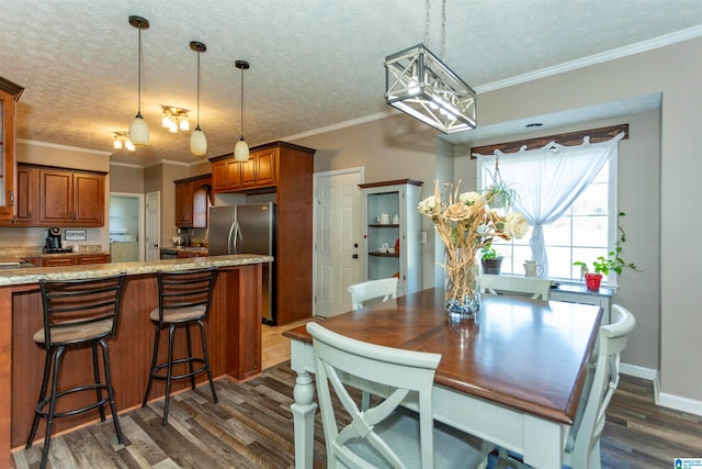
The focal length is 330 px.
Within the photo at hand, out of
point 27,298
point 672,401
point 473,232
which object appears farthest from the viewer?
point 672,401

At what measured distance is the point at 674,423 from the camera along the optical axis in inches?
87.4

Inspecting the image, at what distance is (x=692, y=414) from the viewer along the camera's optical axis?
233 centimetres

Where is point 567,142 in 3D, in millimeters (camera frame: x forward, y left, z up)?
(3262, -2114, 899)

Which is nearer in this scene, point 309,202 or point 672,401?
point 672,401

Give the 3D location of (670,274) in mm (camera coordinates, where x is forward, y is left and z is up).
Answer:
(2451, -2345, -290)

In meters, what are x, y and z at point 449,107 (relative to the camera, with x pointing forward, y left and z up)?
(1.73, -0.51, 0.66)

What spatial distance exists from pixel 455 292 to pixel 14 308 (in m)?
2.49

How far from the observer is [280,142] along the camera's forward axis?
4.41 m

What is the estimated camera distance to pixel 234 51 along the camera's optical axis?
104 inches

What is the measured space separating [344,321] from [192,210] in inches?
225

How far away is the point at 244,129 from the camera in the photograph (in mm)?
4742

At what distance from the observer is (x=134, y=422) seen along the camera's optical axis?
2184 mm

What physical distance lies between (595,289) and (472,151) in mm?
1865

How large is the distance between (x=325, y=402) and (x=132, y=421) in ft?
6.11

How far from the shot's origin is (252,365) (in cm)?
288

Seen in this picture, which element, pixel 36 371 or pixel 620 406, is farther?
pixel 620 406

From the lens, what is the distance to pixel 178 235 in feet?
22.9

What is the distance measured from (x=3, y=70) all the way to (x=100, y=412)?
9.95 ft

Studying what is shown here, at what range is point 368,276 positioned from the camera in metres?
3.95

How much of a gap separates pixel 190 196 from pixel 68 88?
3167 mm

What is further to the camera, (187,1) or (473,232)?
(187,1)

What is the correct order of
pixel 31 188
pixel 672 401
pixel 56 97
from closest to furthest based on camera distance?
pixel 672 401
pixel 56 97
pixel 31 188
